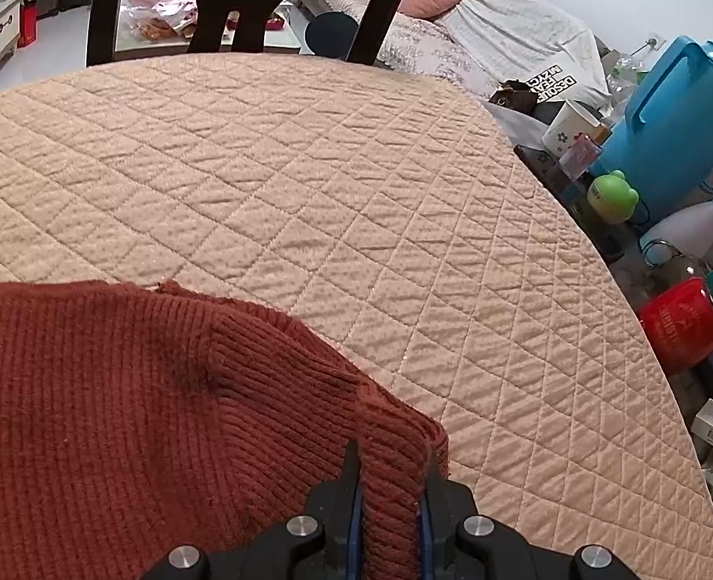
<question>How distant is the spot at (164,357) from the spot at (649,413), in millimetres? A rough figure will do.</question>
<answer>roughly 336 millimeters</answer>
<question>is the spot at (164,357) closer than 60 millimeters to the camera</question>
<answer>no</answer>
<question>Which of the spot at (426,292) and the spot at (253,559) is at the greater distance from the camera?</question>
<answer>the spot at (426,292)</answer>
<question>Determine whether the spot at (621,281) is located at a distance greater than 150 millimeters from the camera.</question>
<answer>yes</answer>
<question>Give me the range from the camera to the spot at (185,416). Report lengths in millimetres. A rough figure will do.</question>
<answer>roughly 125 millimeters</answer>
